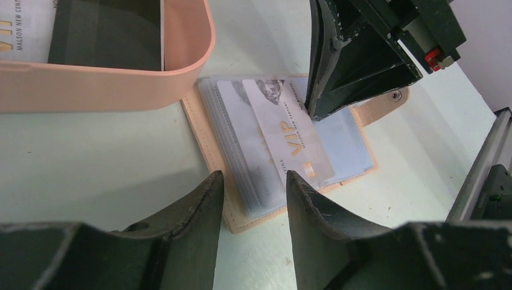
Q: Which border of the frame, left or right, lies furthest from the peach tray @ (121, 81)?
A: right
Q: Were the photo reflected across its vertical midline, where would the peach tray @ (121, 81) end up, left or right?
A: right
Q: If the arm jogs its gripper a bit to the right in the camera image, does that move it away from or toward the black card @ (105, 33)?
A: away from
